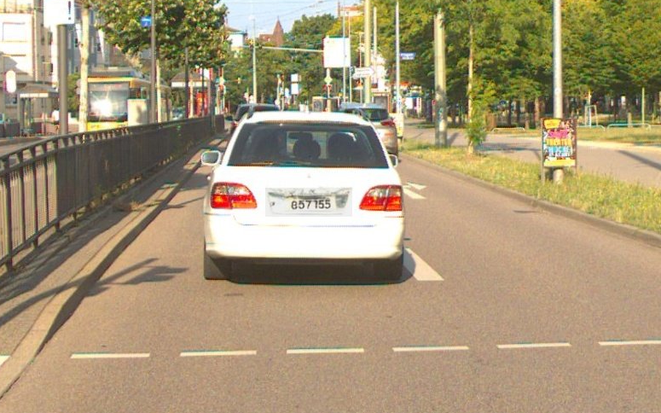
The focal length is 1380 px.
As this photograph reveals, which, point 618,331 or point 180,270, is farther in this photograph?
point 180,270

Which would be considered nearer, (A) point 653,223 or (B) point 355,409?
(B) point 355,409

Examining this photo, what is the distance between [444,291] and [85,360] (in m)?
3.86

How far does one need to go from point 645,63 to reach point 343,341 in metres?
67.1

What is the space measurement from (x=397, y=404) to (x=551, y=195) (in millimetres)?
15557

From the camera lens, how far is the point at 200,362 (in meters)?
8.59

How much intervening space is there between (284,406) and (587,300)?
4.23 m

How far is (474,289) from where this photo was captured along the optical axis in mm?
11686

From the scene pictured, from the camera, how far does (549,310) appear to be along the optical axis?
10530 millimetres

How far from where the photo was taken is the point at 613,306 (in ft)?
35.0

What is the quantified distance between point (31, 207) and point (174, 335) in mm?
3870

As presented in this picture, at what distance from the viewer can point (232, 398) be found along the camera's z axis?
7.50 meters

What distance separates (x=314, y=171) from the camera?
1119cm

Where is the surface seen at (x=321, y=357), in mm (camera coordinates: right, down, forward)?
(-57, 902, 8724)

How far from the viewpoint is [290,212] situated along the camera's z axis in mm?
11170

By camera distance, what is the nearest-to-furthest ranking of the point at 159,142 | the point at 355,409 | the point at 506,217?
the point at 355,409, the point at 506,217, the point at 159,142

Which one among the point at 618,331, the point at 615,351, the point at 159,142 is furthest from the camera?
the point at 159,142

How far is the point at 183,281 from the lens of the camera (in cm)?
1240

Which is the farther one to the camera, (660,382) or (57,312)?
(57,312)

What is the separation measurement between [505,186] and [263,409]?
1864 cm

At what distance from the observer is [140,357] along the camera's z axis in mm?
8737

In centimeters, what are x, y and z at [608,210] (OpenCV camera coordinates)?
(387, 5, 1904)

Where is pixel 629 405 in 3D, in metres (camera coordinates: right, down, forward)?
(1.56, 0.99, 7.18)
